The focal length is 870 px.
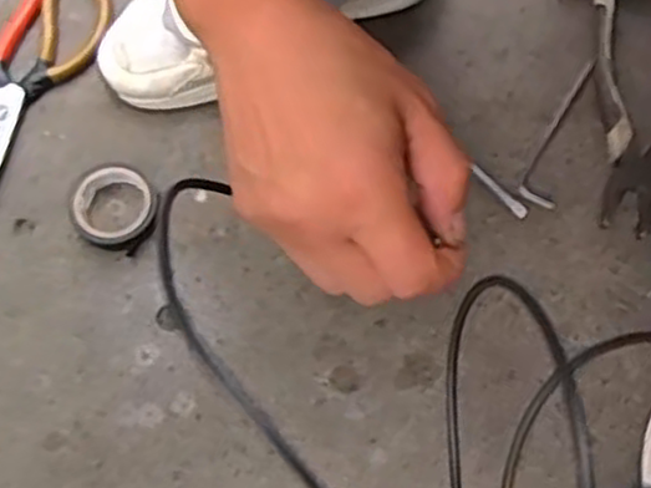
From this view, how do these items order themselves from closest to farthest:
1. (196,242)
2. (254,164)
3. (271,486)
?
(254,164) → (271,486) → (196,242)

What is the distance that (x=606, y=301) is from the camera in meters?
0.61

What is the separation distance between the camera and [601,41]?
0.67m

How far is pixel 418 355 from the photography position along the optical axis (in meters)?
0.61

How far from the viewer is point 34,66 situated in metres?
0.69

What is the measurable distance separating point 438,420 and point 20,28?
17.36 inches

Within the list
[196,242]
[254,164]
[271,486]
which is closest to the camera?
[254,164]

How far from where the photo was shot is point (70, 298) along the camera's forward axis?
64.5 cm

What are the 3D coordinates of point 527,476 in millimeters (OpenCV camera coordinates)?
(136, 157, 575)

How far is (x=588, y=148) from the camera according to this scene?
0.66 m

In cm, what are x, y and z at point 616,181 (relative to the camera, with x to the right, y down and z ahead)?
(21.9, -4.7, 64.3)

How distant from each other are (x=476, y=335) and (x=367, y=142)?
0.957 ft

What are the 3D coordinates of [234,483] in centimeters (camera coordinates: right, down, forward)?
(-6.1, 16.1, 58.4)

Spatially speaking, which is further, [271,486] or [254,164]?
[271,486]

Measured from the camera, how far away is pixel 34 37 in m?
0.70

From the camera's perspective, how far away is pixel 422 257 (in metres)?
0.37

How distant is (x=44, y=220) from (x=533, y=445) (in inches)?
15.23

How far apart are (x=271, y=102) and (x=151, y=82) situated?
31.6cm

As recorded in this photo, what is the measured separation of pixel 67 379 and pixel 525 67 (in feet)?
1.36

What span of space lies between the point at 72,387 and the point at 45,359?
0.092ft

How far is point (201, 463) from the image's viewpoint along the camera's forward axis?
58.7 cm

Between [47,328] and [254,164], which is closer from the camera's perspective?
[254,164]
